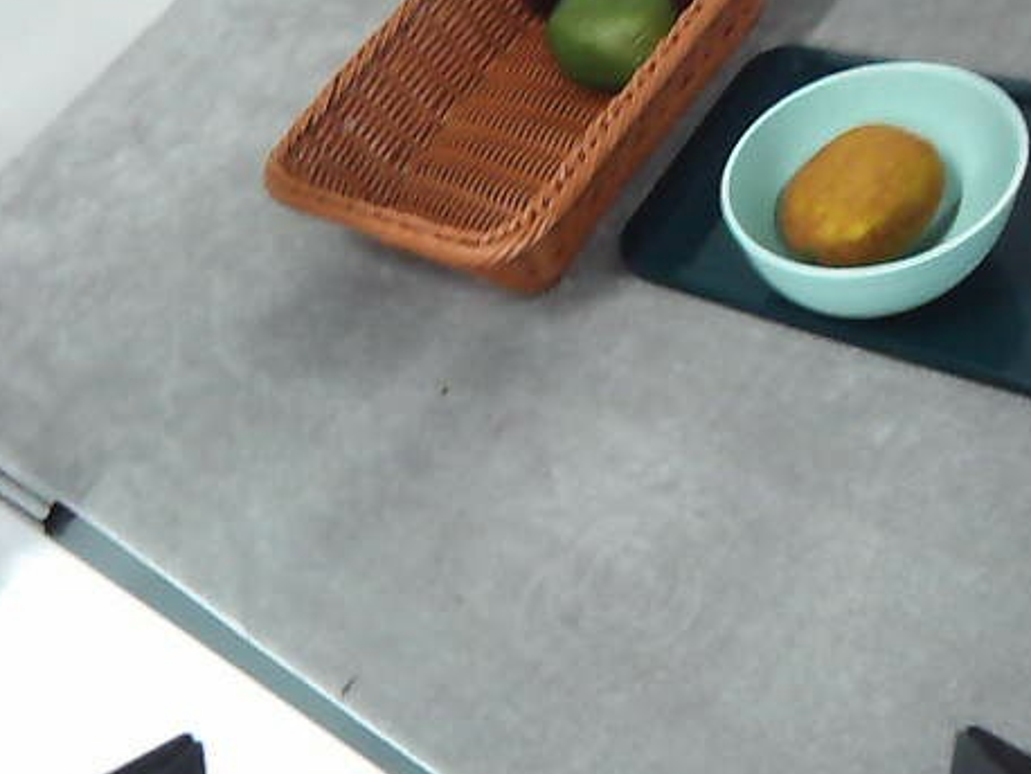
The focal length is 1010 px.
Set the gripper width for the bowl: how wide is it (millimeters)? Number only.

121

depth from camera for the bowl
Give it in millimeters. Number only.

435

